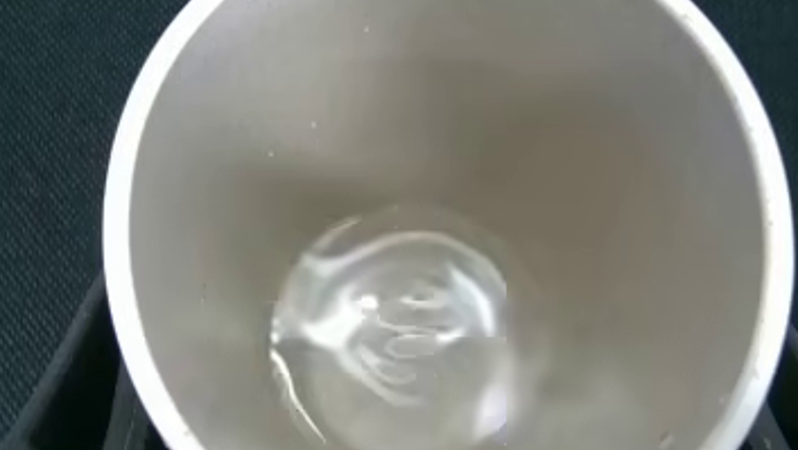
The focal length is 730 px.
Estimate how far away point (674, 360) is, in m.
0.09
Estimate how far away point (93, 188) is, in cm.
18.6
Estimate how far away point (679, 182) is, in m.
0.09
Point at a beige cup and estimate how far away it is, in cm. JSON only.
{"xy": [588, 136], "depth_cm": 10.1}
